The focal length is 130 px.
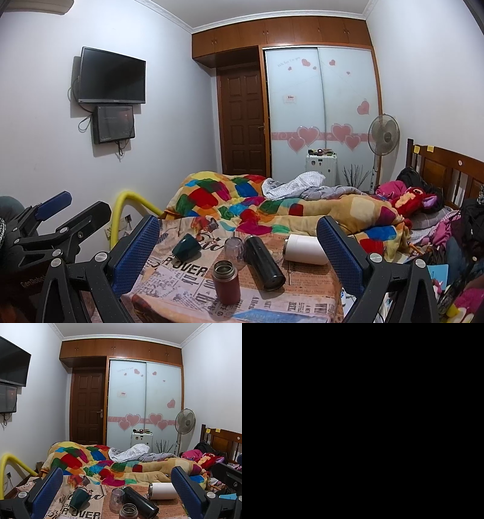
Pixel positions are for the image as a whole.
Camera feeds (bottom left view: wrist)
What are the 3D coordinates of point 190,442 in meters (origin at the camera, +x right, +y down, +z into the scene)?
(1.282, 0.372, 2.134)

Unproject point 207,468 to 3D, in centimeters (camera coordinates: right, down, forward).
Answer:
(85.9, 45.2, 100.1)

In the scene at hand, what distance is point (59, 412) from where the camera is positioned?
2.654m

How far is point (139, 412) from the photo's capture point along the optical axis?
2.466 meters

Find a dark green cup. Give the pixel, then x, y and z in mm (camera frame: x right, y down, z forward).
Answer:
(79, 498), at (-173, 321, 449)

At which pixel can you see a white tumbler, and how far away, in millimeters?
[163,491], 504 millimeters

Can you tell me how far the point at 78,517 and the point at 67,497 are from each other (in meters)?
0.176

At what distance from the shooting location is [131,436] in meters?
2.198

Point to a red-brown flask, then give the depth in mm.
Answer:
(127,518), 313 mm

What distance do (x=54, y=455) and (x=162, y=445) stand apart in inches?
81.23

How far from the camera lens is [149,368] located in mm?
2405

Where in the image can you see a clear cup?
(117, 500)

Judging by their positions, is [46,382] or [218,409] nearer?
[218,409]

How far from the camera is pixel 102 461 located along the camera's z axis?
1128 mm

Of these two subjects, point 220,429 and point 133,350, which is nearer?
point 220,429

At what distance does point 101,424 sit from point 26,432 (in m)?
1.831

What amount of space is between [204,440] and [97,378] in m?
2.620

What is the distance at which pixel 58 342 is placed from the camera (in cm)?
212.3

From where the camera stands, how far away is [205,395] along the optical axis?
1.710m

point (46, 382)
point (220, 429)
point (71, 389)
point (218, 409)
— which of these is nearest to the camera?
point (220, 429)

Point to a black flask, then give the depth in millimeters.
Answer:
[141,502], 446 millimeters

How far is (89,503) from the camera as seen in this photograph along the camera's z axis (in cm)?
49.1

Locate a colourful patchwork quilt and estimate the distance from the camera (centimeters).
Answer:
(95,461), 116.7 centimeters
